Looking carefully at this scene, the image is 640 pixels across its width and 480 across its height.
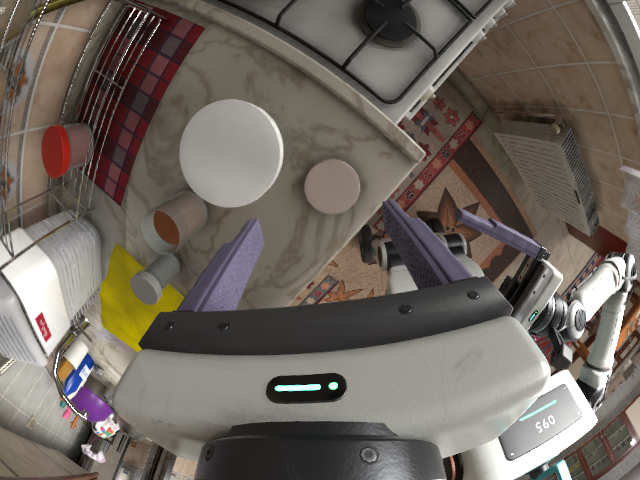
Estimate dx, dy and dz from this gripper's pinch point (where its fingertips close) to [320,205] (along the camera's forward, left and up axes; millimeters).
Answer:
(141, 1, 34)

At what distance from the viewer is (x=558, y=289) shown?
1613 millimetres

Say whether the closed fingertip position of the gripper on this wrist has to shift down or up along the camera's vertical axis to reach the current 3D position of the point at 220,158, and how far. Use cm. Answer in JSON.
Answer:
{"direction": "up", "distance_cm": 6.2}

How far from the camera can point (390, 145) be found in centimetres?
32.4

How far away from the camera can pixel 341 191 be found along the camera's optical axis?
339 mm

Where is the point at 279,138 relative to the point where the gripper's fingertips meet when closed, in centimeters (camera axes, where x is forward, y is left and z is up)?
(0.1, 3.8, 7.6)

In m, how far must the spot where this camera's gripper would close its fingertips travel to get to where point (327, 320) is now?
0.142

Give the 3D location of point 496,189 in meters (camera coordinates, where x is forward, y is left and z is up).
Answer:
(1.243, -1.095, 0.313)

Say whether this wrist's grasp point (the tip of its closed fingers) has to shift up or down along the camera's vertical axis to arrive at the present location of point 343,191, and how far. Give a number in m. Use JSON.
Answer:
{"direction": "up", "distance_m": 0.053}

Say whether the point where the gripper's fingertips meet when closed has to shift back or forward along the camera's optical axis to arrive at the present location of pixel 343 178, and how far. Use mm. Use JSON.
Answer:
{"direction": "forward", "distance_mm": 123}

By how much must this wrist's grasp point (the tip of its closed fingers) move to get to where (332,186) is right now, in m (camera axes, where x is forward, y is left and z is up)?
(0.128, -0.016, 0.059)

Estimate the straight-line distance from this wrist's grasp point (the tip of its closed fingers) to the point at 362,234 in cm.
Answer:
103.8

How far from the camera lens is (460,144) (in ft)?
3.746

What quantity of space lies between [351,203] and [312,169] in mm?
73

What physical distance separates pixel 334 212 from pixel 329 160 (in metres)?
0.075

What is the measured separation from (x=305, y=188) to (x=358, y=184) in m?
0.074

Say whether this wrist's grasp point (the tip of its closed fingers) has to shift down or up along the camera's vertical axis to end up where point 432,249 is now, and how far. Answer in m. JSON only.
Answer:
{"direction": "down", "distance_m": 0.020}

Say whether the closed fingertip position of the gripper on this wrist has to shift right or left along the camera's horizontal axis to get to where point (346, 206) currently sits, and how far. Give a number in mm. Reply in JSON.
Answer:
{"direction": "right", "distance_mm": 36}

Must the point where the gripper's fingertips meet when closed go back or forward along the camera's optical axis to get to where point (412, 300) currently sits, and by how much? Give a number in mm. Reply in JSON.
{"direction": "back", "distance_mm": 135}

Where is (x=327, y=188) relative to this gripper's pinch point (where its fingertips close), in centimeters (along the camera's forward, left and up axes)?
(13.0, -0.9, 5.6)
